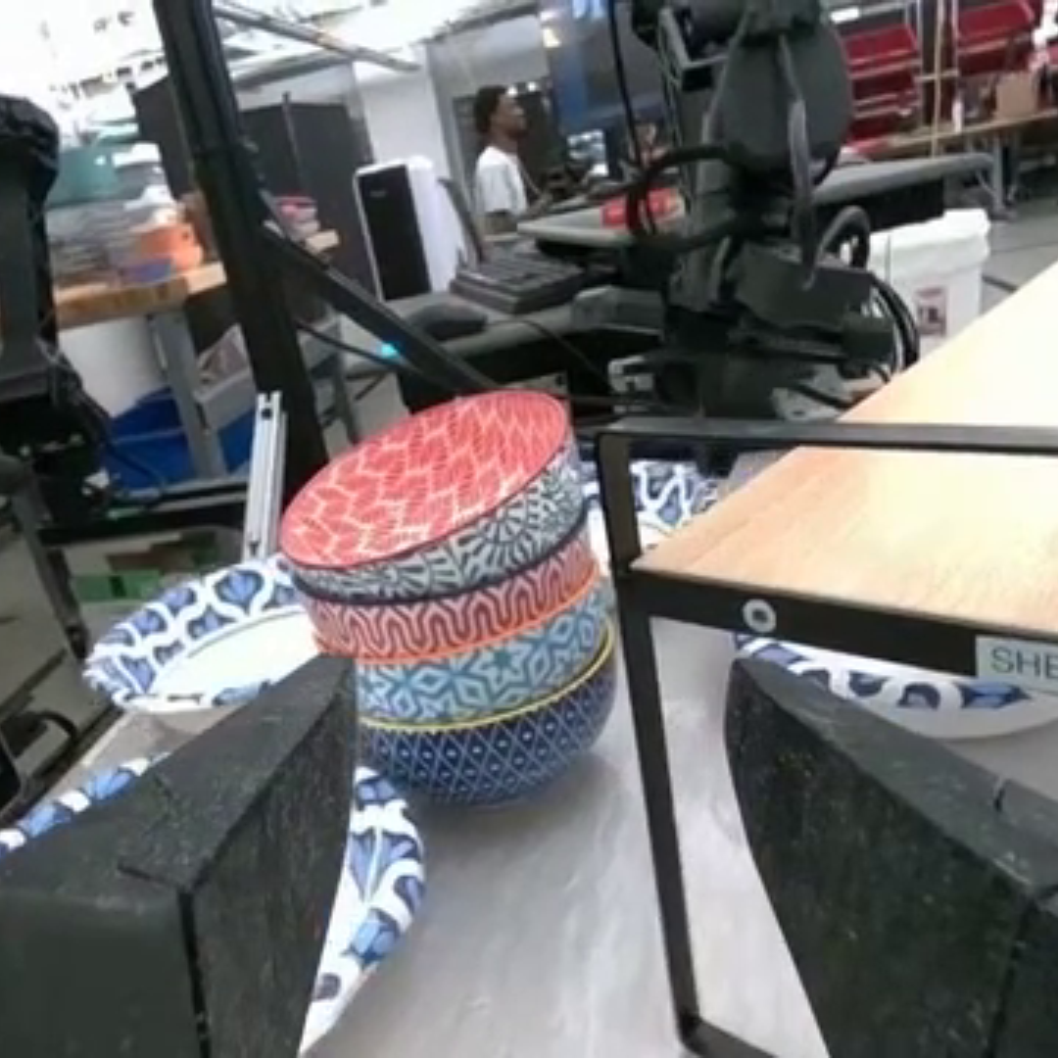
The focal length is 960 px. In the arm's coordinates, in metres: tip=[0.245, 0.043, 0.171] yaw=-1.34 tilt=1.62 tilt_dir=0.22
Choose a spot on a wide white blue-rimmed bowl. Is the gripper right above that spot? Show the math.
Wide white blue-rimmed bowl: at (383, 883)
Going straight down, the gripper lands at: (617, 1002)
Error right in the picture ≈ -0.071 m
Error up in the picture ≈ 0.173 m
Picture right, in the arm's axes = (cos(yaw), sin(yaw)) = (cos(-1.34), sin(-1.34)) = (0.229, -0.973)
Picture up, in the arm's axes = (-sin(yaw), cos(yaw)) = (0.973, 0.229)
Move = error right × picture right + error up × picture up = -0.071 × (0.229, -0.973) + 0.173 × (0.973, 0.229) = (0.152, 0.109) m
Goal = tip + move = (0.245, 0.043) + (0.152, 0.109) = (0.397, 0.152) m
Distance to move = √(0.152² + 0.109²) = 0.187 m
Lined up (within 0.02 m)? 0.187 ≥ 0.02, so no
